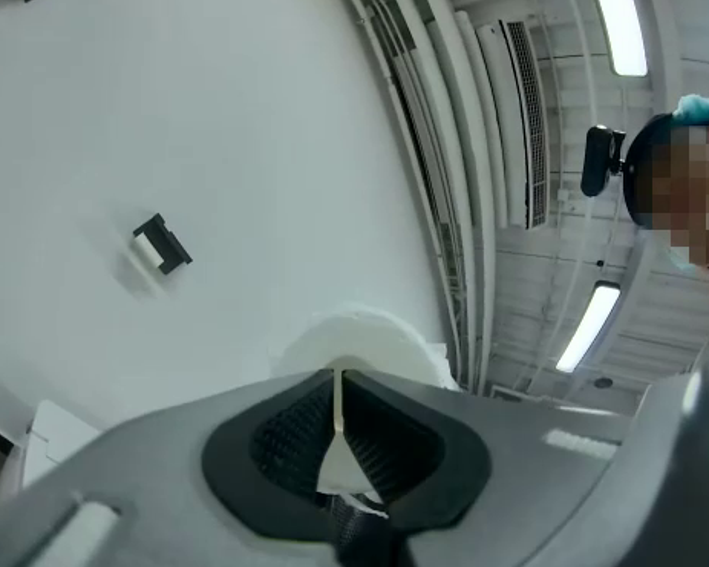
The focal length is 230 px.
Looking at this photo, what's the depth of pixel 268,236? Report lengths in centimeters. 93.0 cm
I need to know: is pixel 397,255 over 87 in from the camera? no
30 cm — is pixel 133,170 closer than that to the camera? no
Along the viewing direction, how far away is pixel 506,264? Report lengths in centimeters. 210.4 cm
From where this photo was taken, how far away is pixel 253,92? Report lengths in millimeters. 714 mm
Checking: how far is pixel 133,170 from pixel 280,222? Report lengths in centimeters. 60.2 cm
